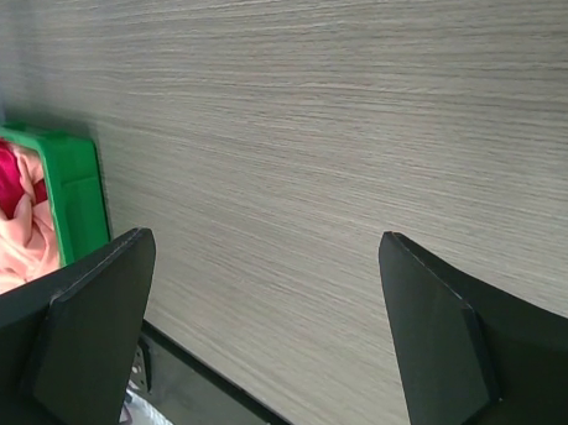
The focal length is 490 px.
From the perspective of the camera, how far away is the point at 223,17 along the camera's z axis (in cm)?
32.9

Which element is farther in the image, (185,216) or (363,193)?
(185,216)

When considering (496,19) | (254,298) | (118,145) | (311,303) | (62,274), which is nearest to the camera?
(62,274)

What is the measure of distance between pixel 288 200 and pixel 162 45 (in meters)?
0.17

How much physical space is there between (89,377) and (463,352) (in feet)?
0.24

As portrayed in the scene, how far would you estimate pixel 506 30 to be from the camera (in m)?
0.21

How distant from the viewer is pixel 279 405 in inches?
16.54

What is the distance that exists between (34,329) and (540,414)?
0.241 feet

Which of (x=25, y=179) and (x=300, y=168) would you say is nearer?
(x=300, y=168)

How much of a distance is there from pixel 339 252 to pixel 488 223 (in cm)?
10.2

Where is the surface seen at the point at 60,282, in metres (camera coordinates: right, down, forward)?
(-0.045, 0.014, 0.096)

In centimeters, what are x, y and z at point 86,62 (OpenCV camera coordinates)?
(-20.3, -15.4, 48.0)

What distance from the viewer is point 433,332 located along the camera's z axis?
0.10 meters

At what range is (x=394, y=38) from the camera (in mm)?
249

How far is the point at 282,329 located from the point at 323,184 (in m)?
0.14

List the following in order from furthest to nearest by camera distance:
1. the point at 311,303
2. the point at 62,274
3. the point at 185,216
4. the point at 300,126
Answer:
the point at 185,216
the point at 311,303
the point at 300,126
the point at 62,274

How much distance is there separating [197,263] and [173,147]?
0.354ft

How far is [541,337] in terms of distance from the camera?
0.220 ft

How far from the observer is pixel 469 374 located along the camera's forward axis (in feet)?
0.27

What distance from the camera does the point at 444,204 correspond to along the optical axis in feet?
0.85

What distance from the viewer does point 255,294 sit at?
0.40 m

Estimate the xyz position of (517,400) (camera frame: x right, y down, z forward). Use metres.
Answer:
(0.032, 0.026, 0.068)

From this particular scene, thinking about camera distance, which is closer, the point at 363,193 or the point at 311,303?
the point at 363,193
